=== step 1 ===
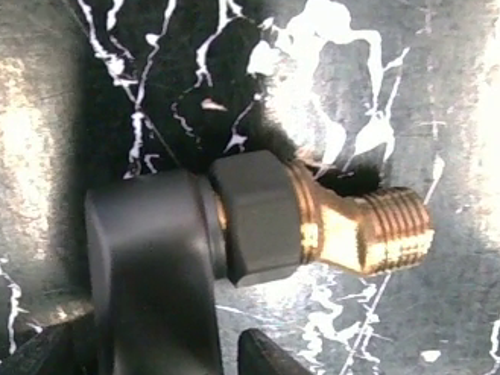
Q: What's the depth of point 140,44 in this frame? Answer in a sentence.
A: The camera is 138 millimetres from point 140,44.
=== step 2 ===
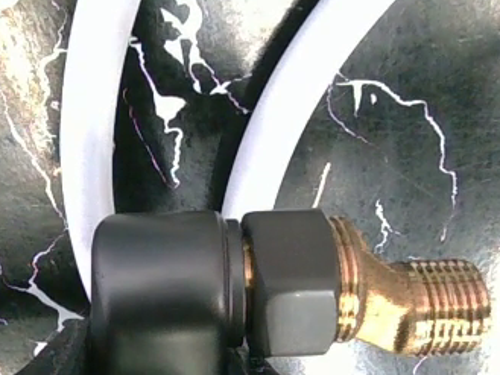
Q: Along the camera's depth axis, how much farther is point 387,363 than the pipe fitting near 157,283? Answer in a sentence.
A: It's 121 millimetres deeper.
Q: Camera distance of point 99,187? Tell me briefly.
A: Maybe 160 millimetres.
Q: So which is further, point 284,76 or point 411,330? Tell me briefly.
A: Point 284,76.
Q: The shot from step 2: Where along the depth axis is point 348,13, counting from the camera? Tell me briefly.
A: Close to 150 millimetres.
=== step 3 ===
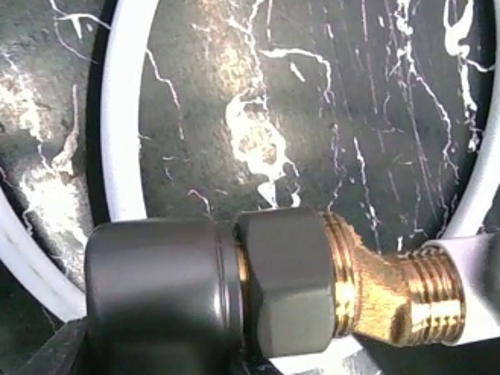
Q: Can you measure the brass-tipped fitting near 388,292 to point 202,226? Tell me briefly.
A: Around 38 millimetres.
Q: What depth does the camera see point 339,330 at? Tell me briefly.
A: 112 millimetres.
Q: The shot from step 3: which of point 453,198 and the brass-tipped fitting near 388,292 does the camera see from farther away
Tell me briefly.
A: Looks like point 453,198.
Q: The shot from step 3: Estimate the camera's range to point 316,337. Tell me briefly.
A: Close to 110 millimetres.
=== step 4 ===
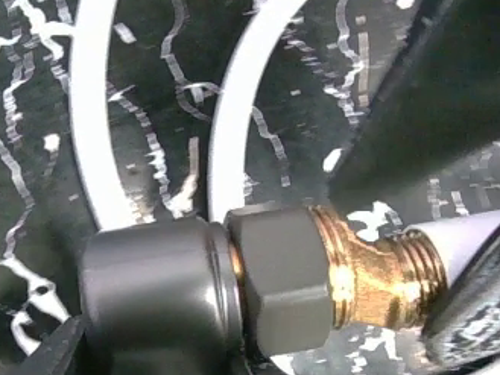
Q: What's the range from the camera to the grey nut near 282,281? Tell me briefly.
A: Looks like 104 millimetres.
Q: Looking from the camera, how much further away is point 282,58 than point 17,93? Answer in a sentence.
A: It's 43 millimetres farther away.
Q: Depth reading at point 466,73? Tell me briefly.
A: About 145 millimetres.
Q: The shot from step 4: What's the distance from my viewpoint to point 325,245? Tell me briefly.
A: Close to 110 millimetres.
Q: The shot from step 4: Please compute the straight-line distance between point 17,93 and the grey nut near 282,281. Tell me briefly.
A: roughly 192 millimetres
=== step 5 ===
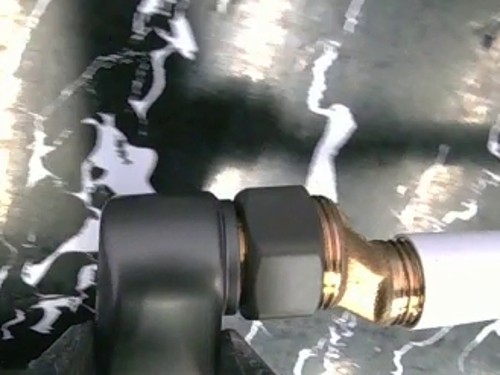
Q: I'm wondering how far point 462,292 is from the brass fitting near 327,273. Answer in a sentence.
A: My estimate is 33 millimetres.
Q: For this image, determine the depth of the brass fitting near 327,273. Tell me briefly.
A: About 112 millimetres.
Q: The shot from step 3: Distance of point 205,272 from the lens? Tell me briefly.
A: 105 millimetres.
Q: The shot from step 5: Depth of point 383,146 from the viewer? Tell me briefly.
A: About 168 millimetres from the camera.
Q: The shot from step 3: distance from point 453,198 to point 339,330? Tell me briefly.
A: Approximately 254 millimetres.
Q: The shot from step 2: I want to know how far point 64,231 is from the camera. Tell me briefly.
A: Close to 175 millimetres.
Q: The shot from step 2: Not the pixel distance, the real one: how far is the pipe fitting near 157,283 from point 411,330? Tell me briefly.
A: Roughly 51 millimetres in a straight line.
